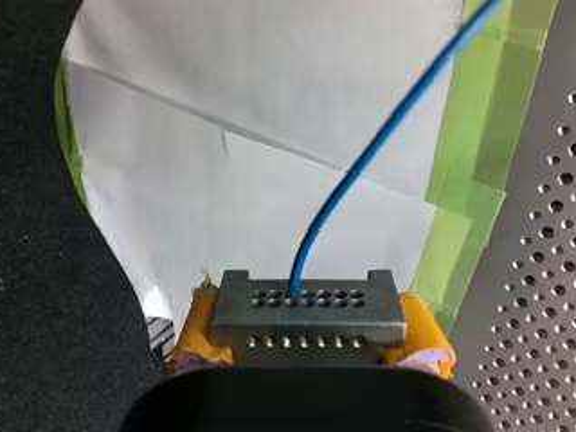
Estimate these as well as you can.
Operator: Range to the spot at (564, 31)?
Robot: 31.0 cm.
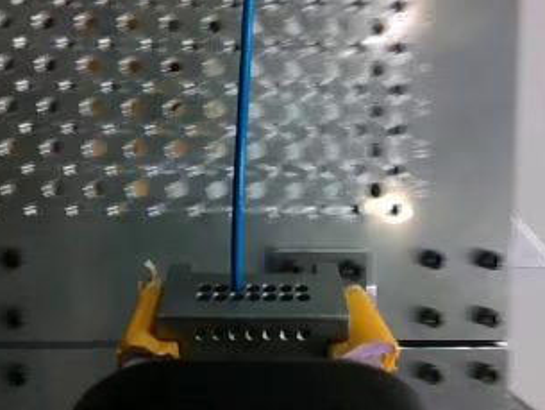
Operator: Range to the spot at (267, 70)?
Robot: 26.6 cm.
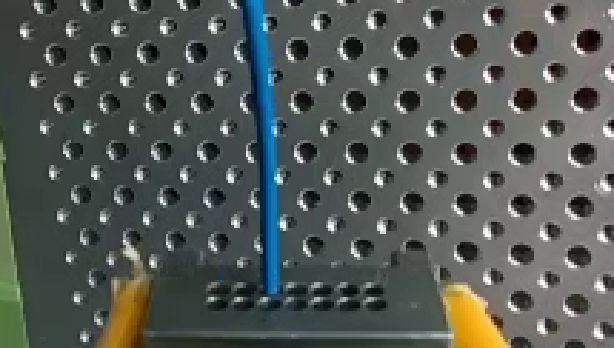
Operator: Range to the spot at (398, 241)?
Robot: 33.7 cm.
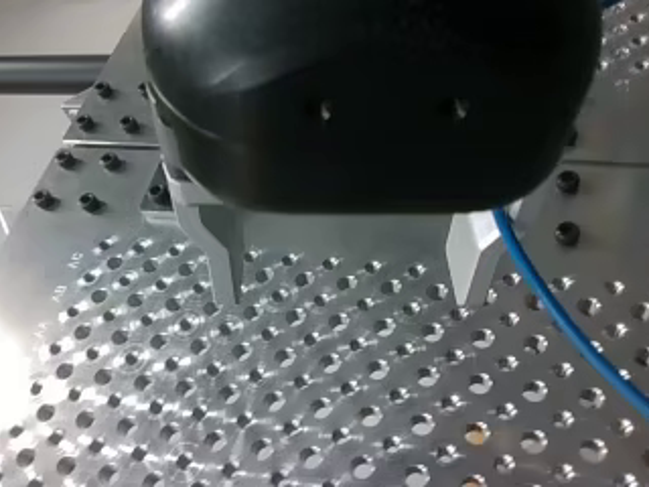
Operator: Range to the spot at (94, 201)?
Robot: 33.4 cm.
